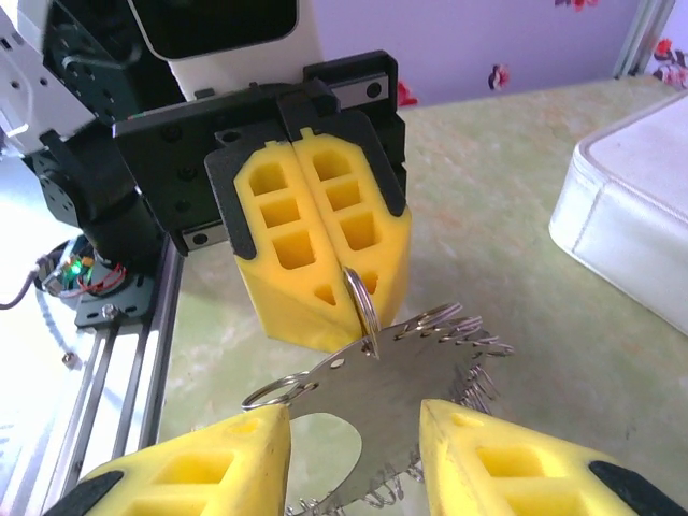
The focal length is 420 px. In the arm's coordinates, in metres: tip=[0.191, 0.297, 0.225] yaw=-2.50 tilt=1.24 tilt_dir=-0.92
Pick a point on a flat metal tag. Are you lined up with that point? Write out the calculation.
Flat metal tag: pixel (376, 392)
Where the gripper would land if lowered vertically: below the picture
Offset right in the picture ≈ 0.005 m
Offset up in the picture ≈ 0.017 m
Picture right, in the arm's axes = (cos(yaw), sin(yaw)) = (cos(-2.50), sin(-2.50)) = (-0.801, -0.598)
Picture up, in the arm's axes = (-sin(yaw), cos(yaw)) = (0.598, -0.801)
Move = offset right × picture right + offset up × picture up = 0.005 × (-0.801, -0.598) + 0.017 × (0.598, -0.801) = (0.006, -0.017) m
Target = tip + move = (0.191, 0.297) + (0.006, -0.017) = (0.197, 0.280) m
Distance to move = √(0.006² + (-0.017)²) = 0.018 m
Lined up (within 0.02 m)? 0.018 < 0.02, so yes
